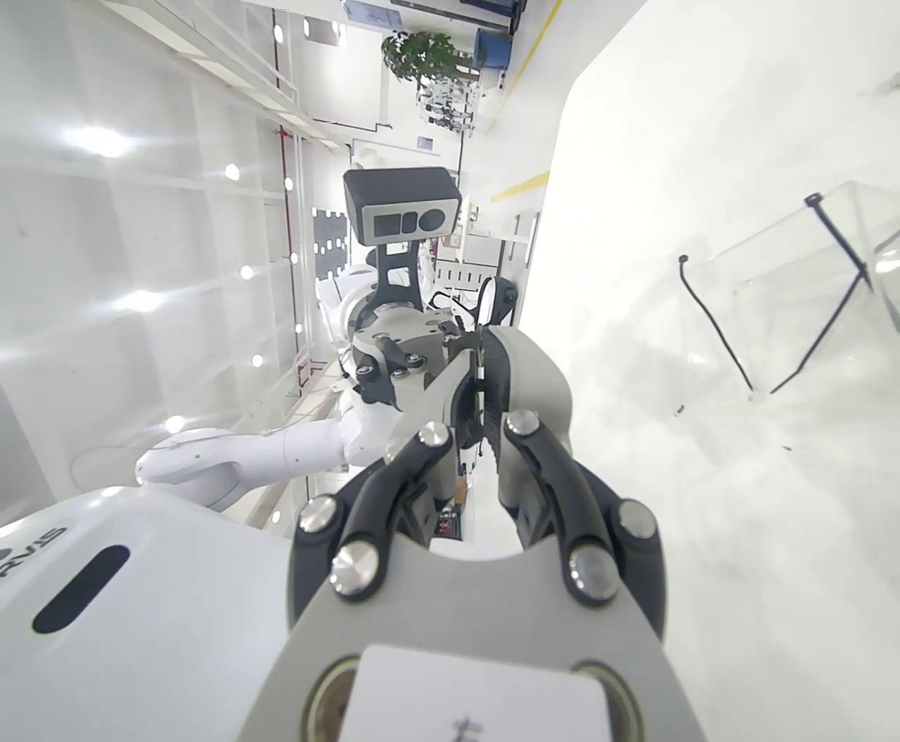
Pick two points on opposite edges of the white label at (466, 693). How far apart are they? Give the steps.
Real size ≈ 3.5 cm
Endpoints: (352, 693), (603, 693)
Apparent size = 603 - 352 = 251 px
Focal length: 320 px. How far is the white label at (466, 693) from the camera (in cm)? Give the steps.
Distance from the camera = focal length × real size / apparent size = 320 × 3.5 / 251 = 4.5 cm
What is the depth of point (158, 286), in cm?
415.8
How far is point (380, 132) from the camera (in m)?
6.111
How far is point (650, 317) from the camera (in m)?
0.290
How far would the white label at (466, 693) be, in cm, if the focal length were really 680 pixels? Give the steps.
Distance from the camera = focal length × real size / apparent size = 680 × 3.5 / 251 = 9.5 cm
